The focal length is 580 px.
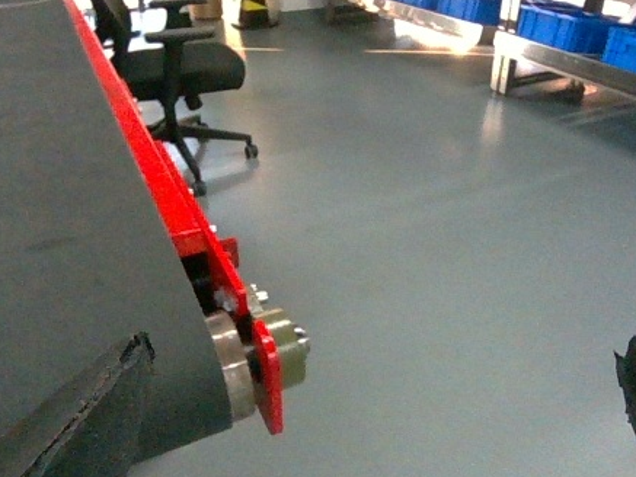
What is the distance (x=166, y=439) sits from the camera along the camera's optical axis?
41.9cm

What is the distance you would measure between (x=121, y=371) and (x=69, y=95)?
898mm

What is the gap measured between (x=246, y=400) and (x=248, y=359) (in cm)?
3.7

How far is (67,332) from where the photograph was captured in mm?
437

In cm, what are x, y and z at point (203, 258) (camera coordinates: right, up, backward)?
(-10.8, -1.8, -55.3)

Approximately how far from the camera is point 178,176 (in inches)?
25.38

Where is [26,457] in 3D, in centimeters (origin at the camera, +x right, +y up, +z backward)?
(-3.5, -2.6, -7.2)

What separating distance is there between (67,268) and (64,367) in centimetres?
12.1

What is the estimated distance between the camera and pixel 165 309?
46.0cm

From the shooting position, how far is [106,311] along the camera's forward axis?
1.499ft

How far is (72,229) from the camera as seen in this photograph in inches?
21.88

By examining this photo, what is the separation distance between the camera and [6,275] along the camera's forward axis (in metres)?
0.49

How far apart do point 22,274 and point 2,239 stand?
67 millimetres

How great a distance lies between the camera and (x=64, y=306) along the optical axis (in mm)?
462

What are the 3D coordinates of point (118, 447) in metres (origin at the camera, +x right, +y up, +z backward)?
(-0.030, -0.031, -0.089)

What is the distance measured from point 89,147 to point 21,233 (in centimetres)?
20.1

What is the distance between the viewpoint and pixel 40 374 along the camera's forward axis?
15.86 inches

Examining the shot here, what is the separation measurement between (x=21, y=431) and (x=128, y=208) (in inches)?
21.15
